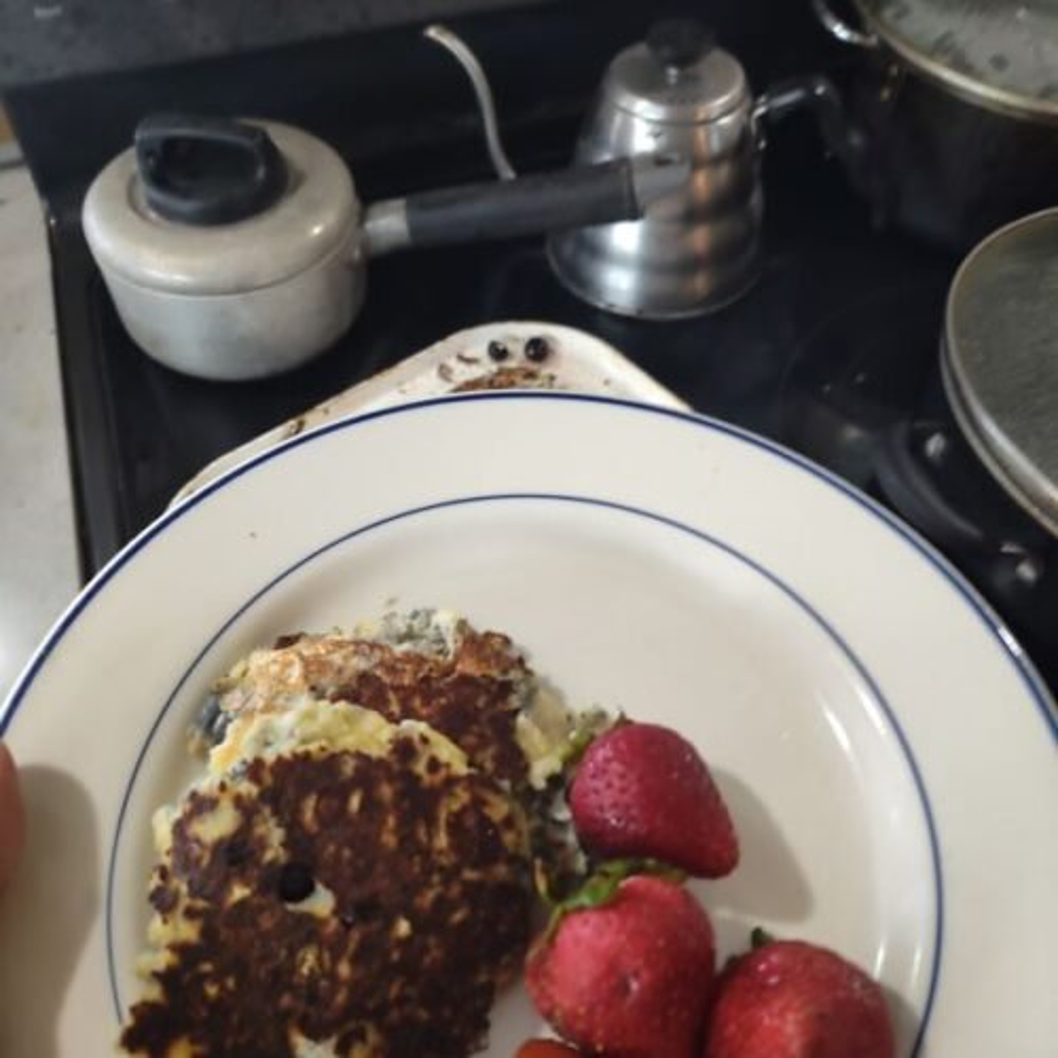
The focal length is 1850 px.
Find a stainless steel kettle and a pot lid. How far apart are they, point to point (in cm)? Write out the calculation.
Stainless steel kettle: pixel (718, 187), depth: about 109.9 cm
Pot lid: pixel (219, 206), depth: about 101.6 cm
Difference across the image: about 28.3 cm
Depth difference = 109.9 - 101.6 = 8.3 cm
Straight-line distance = sqrt(difference across the image^2 + depth difference^2) = sqrt(28.3^2 + 8.3^2) = 29.5 cm
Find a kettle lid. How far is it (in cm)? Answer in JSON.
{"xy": [676, 75], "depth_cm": 107.3}
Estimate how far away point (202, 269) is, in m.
1.012
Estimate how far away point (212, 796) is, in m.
0.866
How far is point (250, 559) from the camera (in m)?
0.976
